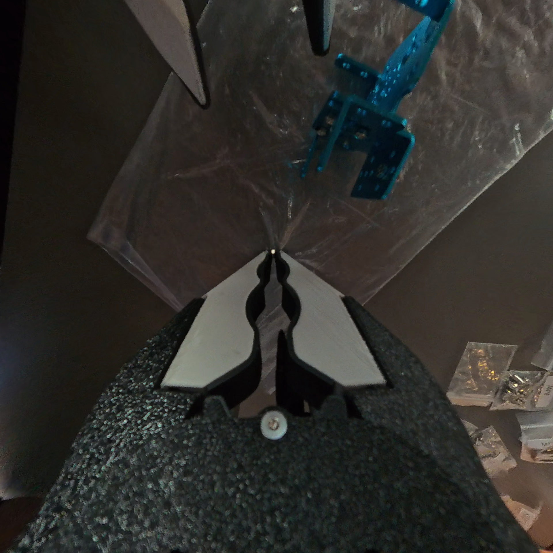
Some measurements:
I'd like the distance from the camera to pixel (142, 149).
Depth: 5.3 inches.
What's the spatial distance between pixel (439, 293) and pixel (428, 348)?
I'd say 1.8 inches.
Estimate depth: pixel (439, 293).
Estimated at 6.4 inches.
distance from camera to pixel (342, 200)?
Its depth is about 5.6 inches.
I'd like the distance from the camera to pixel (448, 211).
5.7 inches or so.
